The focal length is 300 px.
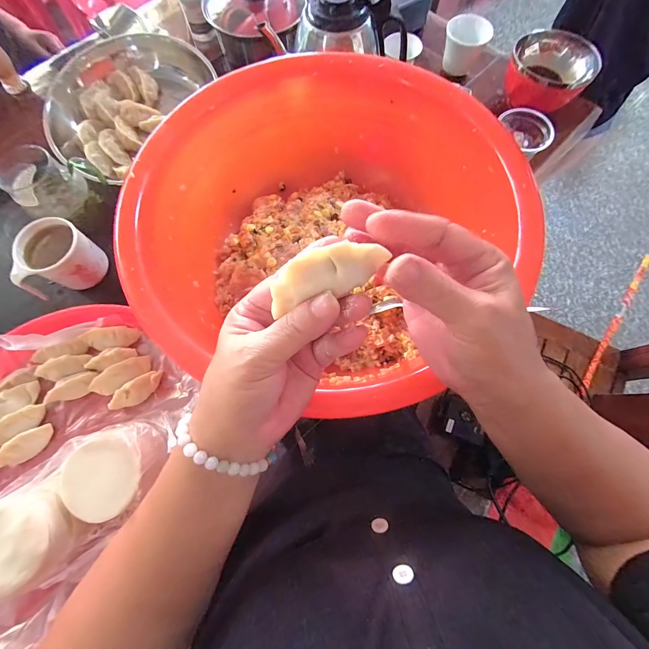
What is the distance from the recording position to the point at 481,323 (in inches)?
6.07

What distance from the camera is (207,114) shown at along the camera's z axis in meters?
0.347

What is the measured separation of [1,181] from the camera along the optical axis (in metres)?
0.385

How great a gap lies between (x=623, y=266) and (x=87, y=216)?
1.740m

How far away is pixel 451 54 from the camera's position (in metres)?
0.508

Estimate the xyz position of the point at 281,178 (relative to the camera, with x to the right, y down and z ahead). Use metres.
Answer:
(-0.065, -0.218, 0.450)

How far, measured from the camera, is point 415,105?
0.361 m

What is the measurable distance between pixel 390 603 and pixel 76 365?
407 mm

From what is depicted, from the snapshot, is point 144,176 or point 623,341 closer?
point 144,176

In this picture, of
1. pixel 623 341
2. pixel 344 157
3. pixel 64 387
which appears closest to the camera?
pixel 64 387

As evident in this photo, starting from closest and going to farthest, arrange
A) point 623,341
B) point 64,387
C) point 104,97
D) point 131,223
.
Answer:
point 131,223 → point 64,387 → point 104,97 → point 623,341

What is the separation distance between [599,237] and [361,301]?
1614mm

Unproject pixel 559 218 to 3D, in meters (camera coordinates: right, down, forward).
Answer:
(0.999, -0.452, 1.283)

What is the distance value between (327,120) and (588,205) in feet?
4.809

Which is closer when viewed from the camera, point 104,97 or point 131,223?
point 131,223

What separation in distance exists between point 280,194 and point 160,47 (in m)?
0.286

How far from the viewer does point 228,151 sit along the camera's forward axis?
1.283 feet

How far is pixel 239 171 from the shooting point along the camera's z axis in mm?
416

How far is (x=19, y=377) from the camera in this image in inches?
14.53

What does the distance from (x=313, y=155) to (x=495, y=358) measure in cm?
39.9

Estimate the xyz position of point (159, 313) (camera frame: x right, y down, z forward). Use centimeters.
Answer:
(-14.5, -1.0, 26.5)

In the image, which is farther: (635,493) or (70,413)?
(70,413)

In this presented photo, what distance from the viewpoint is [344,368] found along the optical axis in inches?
13.66
